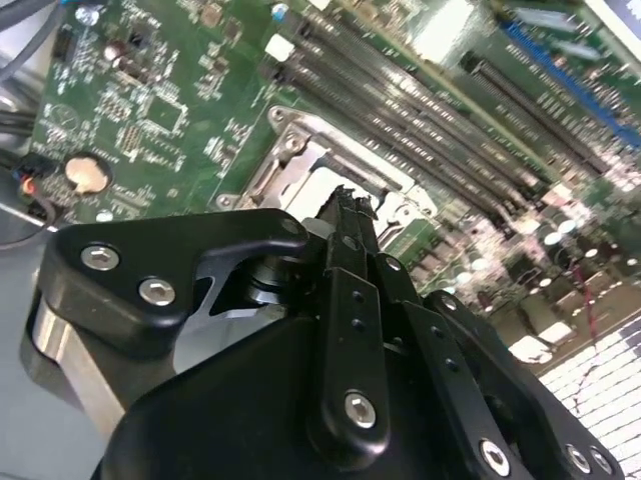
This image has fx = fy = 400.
Between the spot at pixel x=485, y=335 and the spot at pixel x=332, y=142, the one closer to the camera is the spot at pixel x=485, y=335.
The camera is separated from the spot at pixel x=264, y=311 by 0.109 m.
The distance between the lens and the spot at pixel x=97, y=289 is 0.065 m.
Comparing the spot at pixel x=619, y=57 with the spot at pixel x=62, y=170, the nearer to the camera is the spot at pixel x=619, y=57.
